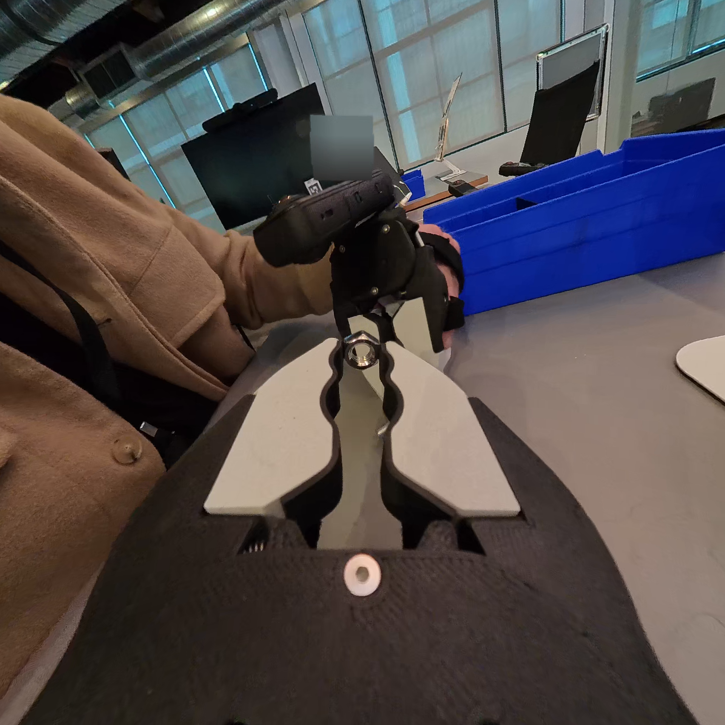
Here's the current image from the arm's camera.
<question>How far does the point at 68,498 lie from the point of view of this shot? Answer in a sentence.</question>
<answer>The point at 68,498 lies at roughly 0.21 m from the camera.</answer>
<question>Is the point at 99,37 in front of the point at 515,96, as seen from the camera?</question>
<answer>Yes</answer>
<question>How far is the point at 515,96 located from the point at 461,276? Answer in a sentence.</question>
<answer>The distance separating the point at 515,96 and the point at 461,276 is roughly 5.46 m.</answer>
